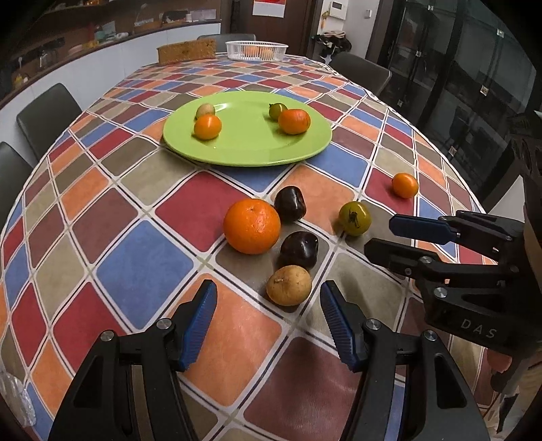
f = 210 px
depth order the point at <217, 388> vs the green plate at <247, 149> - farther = the green plate at <247, 149>
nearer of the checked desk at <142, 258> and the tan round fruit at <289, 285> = the tan round fruit
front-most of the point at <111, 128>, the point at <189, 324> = the point at <189, 324>
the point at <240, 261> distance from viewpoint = 5.9in
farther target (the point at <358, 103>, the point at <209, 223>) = the point at <358, 103>
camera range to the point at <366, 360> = 2.4in
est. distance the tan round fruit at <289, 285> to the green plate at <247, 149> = 6.4in
